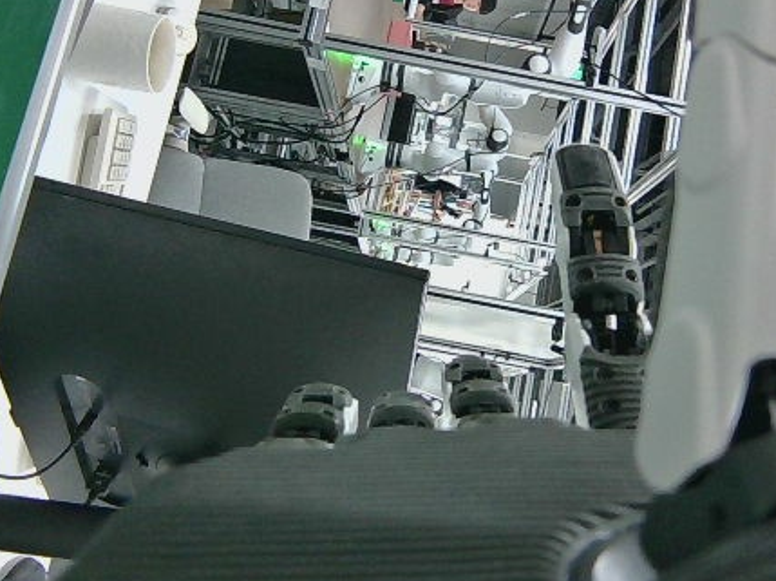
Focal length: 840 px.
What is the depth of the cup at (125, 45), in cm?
87.3
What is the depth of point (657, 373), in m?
0.10
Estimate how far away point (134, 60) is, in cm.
85.8
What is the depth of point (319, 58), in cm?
245.1
